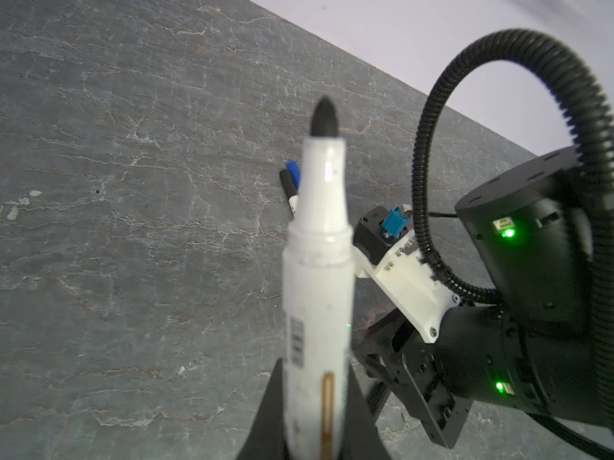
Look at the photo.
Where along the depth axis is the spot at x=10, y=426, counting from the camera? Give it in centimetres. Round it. 17 cm or so.
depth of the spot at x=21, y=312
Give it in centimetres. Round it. It's about 19 cm away.
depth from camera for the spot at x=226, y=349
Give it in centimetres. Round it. About 23 cm from the camera.
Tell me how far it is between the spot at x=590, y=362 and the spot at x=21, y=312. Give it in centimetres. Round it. Around 34 cm.
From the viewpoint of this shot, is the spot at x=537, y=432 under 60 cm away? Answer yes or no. Yes
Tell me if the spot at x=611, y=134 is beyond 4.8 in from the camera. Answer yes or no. No
